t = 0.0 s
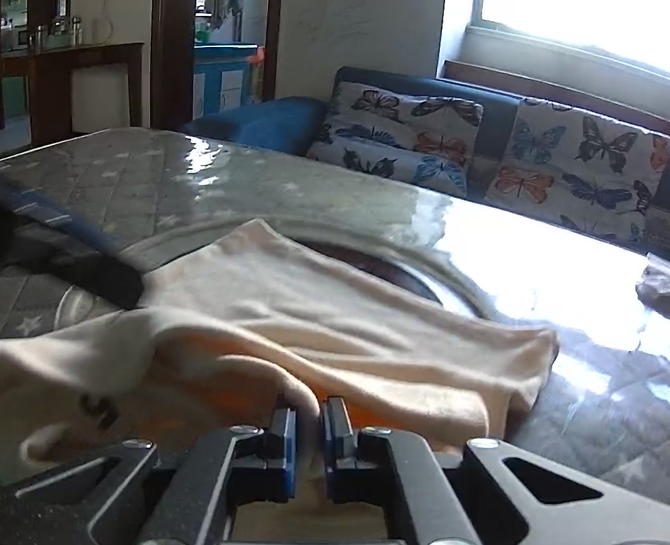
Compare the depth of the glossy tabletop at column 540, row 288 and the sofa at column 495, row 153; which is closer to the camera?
the glossy tabletop
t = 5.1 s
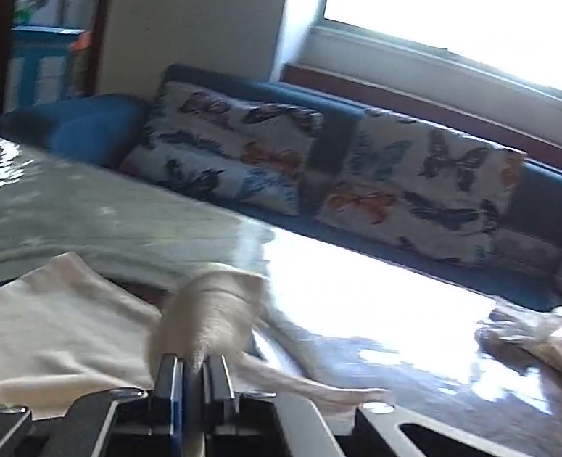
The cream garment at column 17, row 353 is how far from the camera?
30.6 cm
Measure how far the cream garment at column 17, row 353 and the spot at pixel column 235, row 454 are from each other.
26.8 cm
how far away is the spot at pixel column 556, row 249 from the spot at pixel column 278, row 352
172.2 cm
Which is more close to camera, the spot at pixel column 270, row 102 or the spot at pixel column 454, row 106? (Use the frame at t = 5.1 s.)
the spot at pixel column 270, row 102
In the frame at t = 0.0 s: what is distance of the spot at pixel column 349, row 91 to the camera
192.4 cm
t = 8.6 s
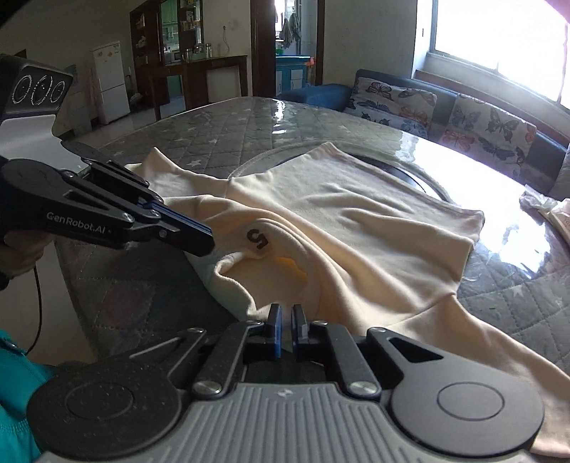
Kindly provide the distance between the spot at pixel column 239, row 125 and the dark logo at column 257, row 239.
43.3 cm
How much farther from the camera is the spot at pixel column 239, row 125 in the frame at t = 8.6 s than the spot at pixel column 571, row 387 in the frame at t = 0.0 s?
24.8 cm
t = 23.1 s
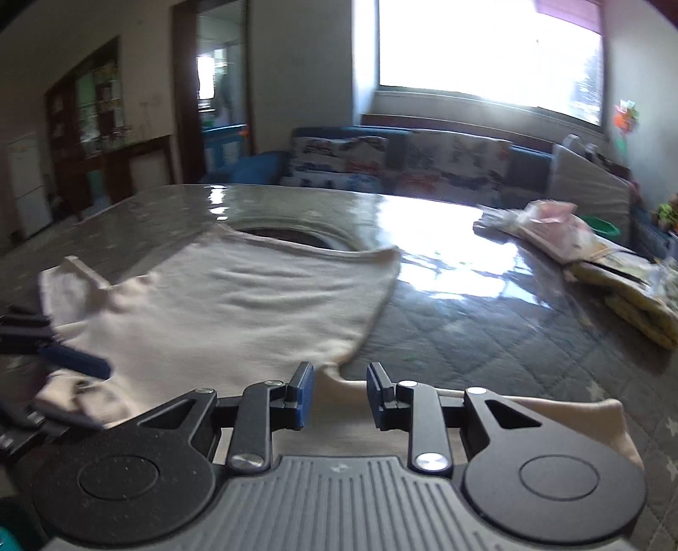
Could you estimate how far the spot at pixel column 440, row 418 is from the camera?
7.5 cm
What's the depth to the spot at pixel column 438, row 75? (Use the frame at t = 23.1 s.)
207.5 cm
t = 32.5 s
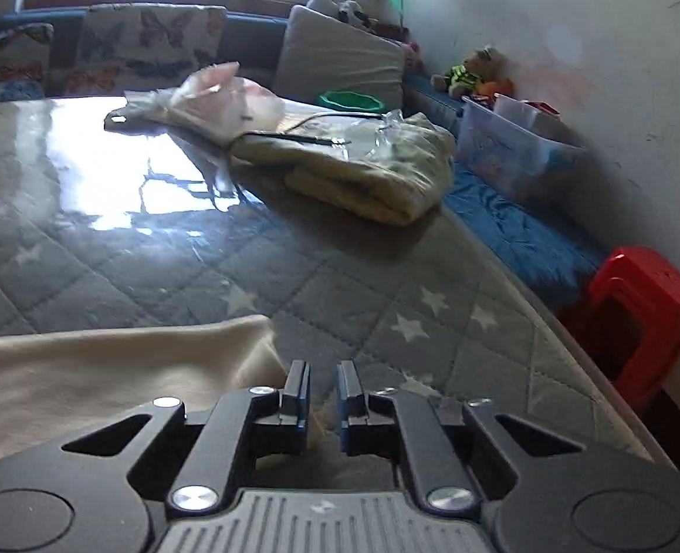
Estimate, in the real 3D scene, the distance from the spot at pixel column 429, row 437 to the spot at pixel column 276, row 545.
4.0 cm
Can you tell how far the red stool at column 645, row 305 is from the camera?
88.8 cm
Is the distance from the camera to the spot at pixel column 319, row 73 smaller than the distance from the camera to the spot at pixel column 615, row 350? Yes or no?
no
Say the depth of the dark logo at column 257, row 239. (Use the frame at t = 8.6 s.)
20.9 cm
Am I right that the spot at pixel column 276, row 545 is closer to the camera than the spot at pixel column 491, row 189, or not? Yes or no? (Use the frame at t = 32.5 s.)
yes
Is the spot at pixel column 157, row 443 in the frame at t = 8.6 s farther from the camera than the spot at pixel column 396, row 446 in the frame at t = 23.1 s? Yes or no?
no
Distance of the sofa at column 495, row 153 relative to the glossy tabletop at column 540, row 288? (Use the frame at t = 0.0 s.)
151.5 cm
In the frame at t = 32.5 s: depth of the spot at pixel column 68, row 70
138.6 cm
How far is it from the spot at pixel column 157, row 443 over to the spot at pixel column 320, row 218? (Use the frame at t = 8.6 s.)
26.7 cm
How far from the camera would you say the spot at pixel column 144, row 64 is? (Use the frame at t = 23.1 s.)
192.9 cm
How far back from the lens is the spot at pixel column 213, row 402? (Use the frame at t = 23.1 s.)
8.7 cm
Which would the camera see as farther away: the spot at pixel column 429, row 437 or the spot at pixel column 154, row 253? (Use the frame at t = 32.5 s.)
the spot at pixel column 154, row 253
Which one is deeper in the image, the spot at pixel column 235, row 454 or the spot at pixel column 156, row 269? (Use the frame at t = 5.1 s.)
the spot at pixel column 156, row 269
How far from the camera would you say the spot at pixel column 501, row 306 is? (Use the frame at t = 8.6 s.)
19.1 cm
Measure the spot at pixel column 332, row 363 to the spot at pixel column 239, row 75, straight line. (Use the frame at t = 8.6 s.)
309.8 cm
